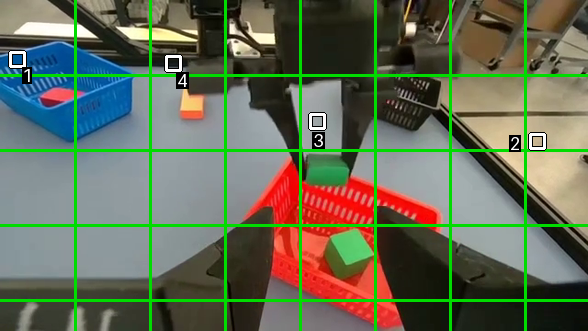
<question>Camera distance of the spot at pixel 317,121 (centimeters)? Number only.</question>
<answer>45.0</answer>
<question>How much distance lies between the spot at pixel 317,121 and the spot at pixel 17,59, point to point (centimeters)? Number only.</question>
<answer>40.2</answer>
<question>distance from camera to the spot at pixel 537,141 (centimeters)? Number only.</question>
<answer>207.8</answer>
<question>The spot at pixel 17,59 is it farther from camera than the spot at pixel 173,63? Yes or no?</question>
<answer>no</answer>
